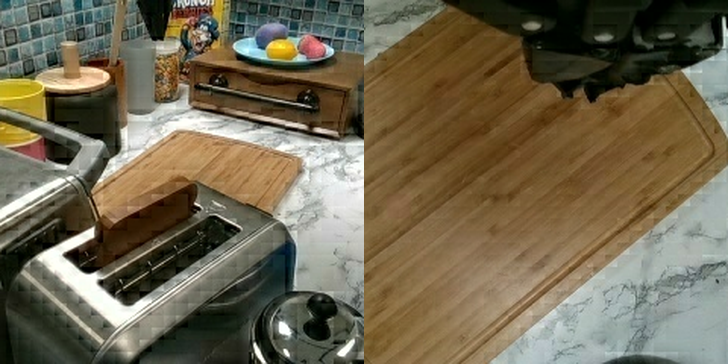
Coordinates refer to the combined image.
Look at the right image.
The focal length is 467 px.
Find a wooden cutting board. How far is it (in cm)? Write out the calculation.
Location: (472, 188)
Edge pixels: (386, 51), (565, 298)
Span in pixels = sqrt((565 - 386)^2 + (298 - 51)^2) = 305 px
Actual span ≈ 29.5 cm
Distance from the camera = focal length * actual span / span in pixels = 467 * 29.5 / 305 = 45.2 cm
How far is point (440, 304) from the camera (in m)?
0.420
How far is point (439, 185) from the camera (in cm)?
43.8
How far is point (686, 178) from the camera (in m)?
0.438
